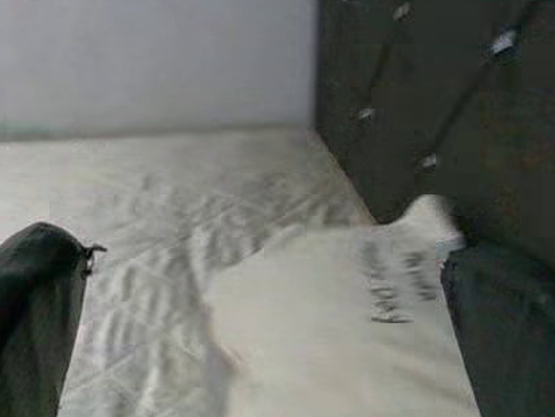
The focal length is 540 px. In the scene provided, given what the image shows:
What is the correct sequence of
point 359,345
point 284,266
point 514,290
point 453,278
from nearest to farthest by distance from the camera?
point 514,290 < point 453,278 < point 359,345 < point 284,266

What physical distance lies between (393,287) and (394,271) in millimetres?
30

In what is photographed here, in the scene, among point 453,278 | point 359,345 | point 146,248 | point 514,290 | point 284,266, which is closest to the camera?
point 514,290

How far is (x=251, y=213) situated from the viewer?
1.03 metres

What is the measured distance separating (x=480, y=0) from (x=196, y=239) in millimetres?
553

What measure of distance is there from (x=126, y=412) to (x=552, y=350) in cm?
60.3

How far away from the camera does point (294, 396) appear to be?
0.43 metres

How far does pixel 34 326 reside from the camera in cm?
7.2

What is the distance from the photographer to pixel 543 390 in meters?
0.08

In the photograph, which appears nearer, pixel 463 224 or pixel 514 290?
pixel 514 290

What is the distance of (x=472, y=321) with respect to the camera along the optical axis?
0.10 m

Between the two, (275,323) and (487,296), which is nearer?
(487,296)

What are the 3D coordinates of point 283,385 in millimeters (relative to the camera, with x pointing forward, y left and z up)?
(440, -4, -144)

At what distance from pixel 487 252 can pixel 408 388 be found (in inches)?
13.25

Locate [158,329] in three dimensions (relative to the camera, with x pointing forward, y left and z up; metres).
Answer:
(0.729, 0.162, -0.165)

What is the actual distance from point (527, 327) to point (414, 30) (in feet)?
2.52

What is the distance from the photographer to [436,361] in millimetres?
427

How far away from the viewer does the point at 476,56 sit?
63.5 cm

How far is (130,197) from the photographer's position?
1.09 m

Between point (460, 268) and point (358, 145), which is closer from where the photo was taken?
point (460, 268)

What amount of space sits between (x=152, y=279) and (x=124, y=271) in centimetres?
5.3

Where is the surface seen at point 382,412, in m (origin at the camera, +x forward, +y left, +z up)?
(0.392, -0.074, -0.145)

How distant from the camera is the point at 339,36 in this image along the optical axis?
114.4 centimetres
